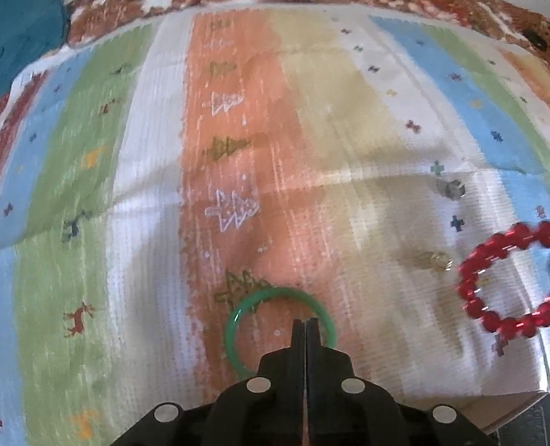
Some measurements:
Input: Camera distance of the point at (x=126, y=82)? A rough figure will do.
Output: Roughly 32 cm.
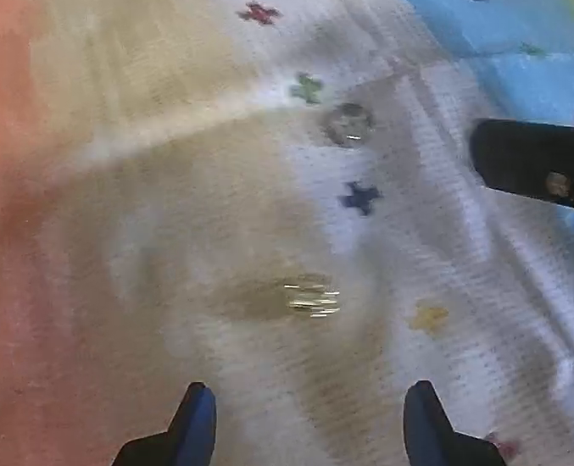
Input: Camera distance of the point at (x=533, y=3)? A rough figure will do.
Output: Roughly 29 cm.
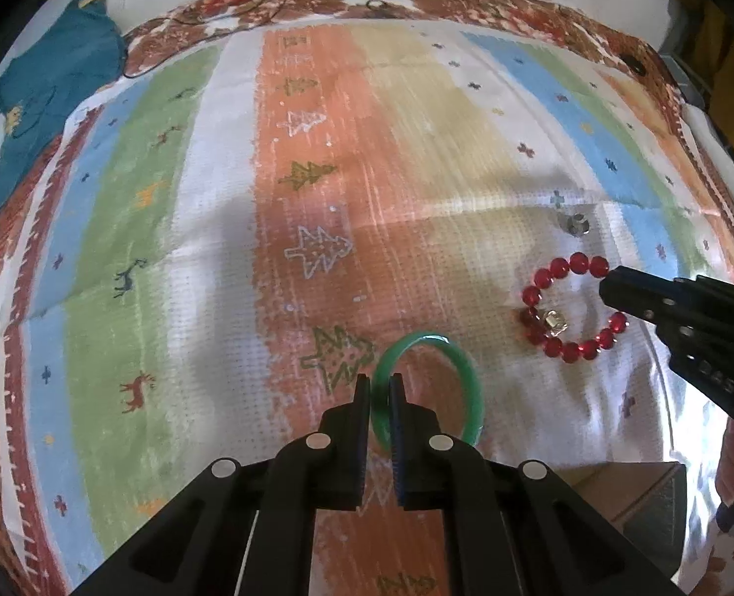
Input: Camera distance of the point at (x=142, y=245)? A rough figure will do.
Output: Roughly 18 cm.
